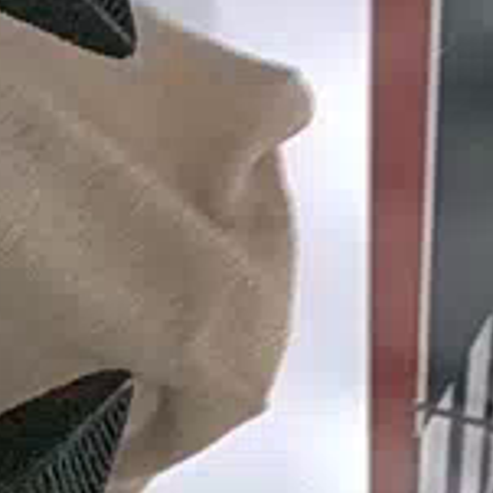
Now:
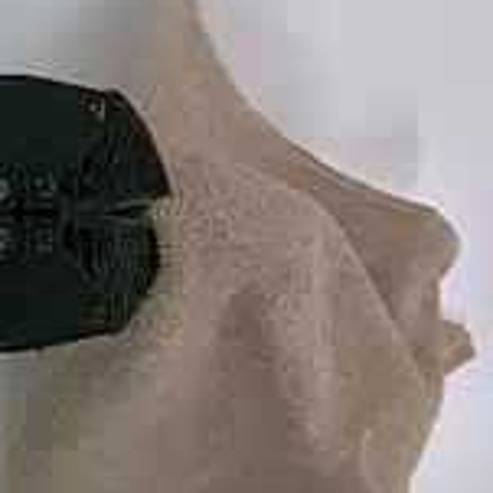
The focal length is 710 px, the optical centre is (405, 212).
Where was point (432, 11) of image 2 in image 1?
out of view
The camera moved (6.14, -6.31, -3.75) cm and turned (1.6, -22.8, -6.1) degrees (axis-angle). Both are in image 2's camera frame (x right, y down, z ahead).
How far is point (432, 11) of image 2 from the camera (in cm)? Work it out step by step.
In image 1: out of view, so can't triangulate
Estimated depth: about 44.4 cm
